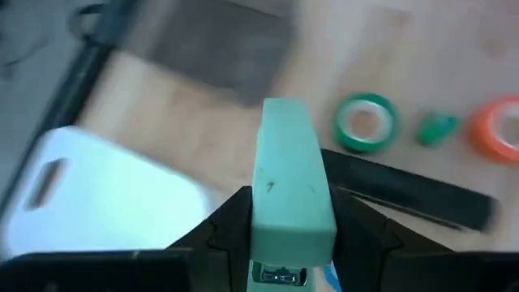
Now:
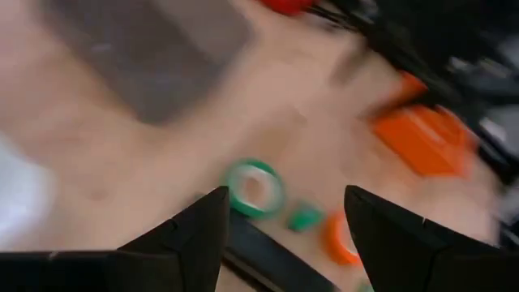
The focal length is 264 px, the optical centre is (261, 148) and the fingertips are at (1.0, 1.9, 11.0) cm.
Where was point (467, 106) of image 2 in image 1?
out of view
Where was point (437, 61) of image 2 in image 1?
out of view
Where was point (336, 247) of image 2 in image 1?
[492, 147]
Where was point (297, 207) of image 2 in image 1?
[425, 120]
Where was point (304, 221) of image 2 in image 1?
[437, 134]
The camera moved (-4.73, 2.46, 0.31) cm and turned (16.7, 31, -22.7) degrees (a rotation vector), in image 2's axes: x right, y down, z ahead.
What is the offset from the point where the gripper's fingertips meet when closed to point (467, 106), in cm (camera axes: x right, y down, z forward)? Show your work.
In image 1: out of view, so can't triangulate
Estimated depth ≈ 23.3 cm
Right of the camera ≈ 18.5 cm
Down from the camera ≈ -3.8 cm
Offset = (right, down, depth) - fingertips = (18.5, -3.8, 23.3) - (1.0, 1.9, 11.0) = (17.5, -5.7, 12.3) cm
If I closed now, would that point be between the fingertips? no
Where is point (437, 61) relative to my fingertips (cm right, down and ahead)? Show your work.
In image 1: out of view, so can't triangulate
Estimated depth ≈ 23.4 cm
Right of the camera ≈ 15.8 cm
Down from the camera ≈ -7.9 cm
Offset = (right, down, depth) - fingertips = (15.8, -7.9, 23.4) - (1.0, 1.9, 11.0) = (14.8, -9.8, 12.4) cm
If I closed now, would that point be between the fingertips? no
